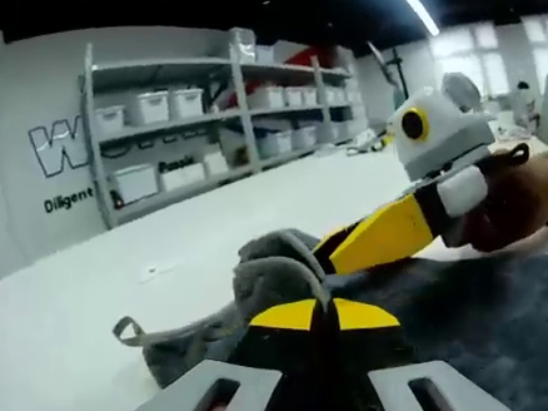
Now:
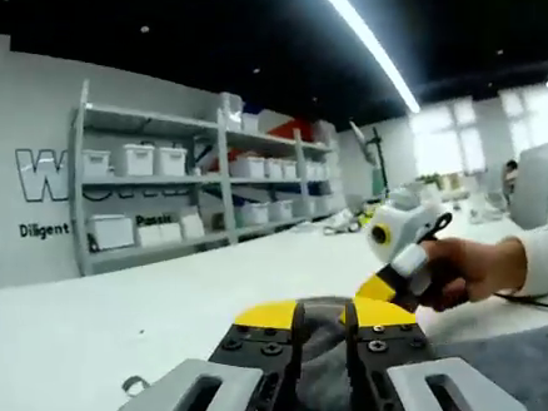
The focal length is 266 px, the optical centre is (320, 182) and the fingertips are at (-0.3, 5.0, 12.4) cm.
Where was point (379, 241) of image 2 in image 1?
[414, 135]
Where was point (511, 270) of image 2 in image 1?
out of view
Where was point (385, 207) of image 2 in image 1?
[422, 93]
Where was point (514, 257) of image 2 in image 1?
out of view
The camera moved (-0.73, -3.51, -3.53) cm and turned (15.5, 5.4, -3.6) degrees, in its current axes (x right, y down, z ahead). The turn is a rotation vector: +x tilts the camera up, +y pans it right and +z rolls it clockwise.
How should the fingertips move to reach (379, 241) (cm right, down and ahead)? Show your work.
Match in image 1: (414, 135)
Lens distortion: too large to triangulate
Depth ≈ 30.2 cm
Right of the camera ≈ 7.0 cm
Down from the camera ≈ 6.9 cm
From the fingertips = (right, down, depth) - fingertips = (7.0, 6.9, 30.2) - (-0.3, 5.0, 12.4) = (7.3, 1.9, 17.8) cm
Between the fingers? no
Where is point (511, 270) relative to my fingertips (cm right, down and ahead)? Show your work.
Match in image 1: out of view, so can't triangulate
Depth ≈ 22.5 cm
Right of the camera ≈ 21.0 cm
Down from the camera ≈ 9.6 cm
From the fingertips = (right, down, depth) - fingertips = (21.0, 9.6, 22.5) - (-0.3, 5.0, 12.4) = (21.3, 4.6, 10.1) cm
Between the fingers? no
